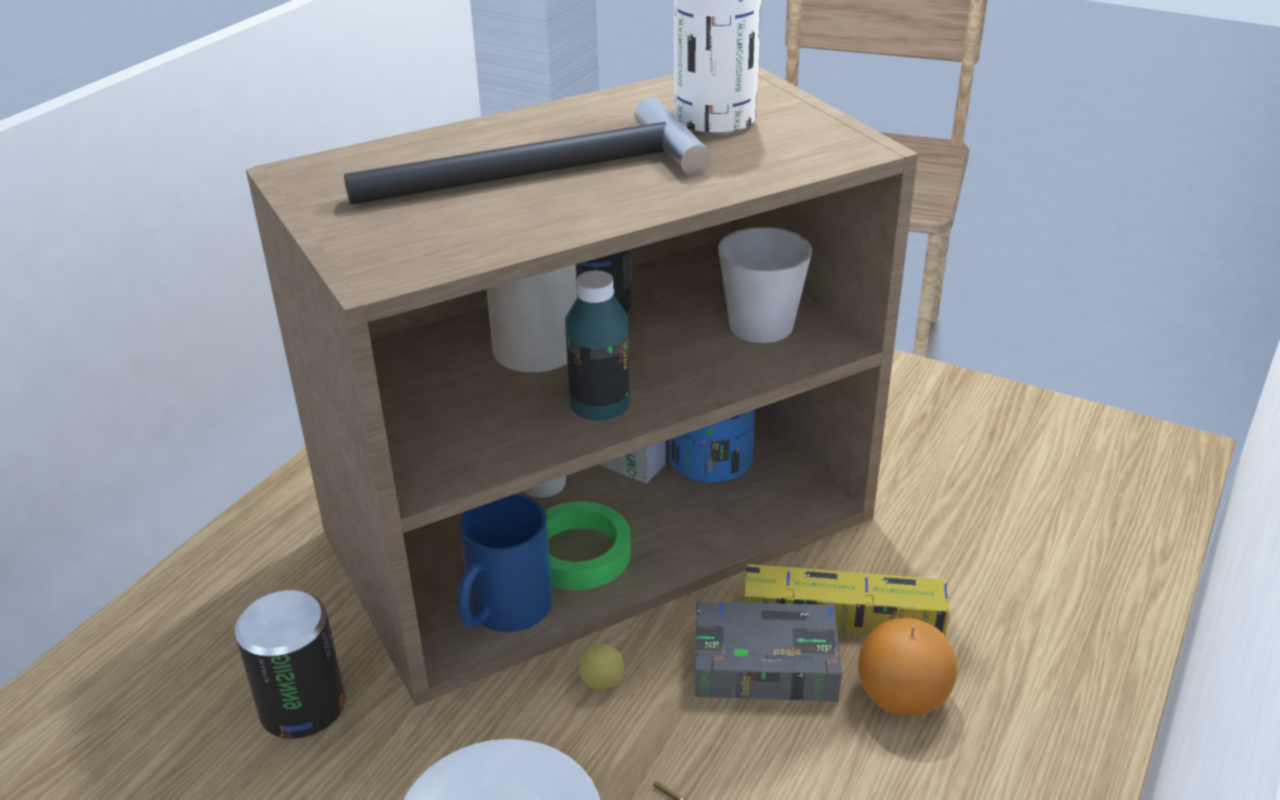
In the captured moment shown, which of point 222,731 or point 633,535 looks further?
point 633,535

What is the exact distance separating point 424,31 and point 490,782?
94.0 cm

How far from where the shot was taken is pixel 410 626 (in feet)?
3.372

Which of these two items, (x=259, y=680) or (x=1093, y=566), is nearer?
(x=259, y=680)

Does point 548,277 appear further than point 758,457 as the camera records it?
No

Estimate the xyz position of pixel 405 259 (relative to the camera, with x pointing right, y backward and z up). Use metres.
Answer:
(-0.172, -0.905, 0.103)

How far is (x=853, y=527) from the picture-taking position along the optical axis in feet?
4.145

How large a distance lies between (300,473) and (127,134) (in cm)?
39.3

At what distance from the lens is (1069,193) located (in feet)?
11.695

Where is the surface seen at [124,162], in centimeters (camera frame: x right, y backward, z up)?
(-49.5, -118.6, 22.8)

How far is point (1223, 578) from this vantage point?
96.9 cm

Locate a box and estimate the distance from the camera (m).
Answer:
(767, 651), 1.078 m

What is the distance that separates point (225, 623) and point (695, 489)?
1.582ft

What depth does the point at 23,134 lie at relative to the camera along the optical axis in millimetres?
1083

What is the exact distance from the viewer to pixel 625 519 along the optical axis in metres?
1.258

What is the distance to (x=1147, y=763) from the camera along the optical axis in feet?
3.341

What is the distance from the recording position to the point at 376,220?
95.7 centimetres

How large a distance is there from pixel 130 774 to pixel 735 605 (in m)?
0.534
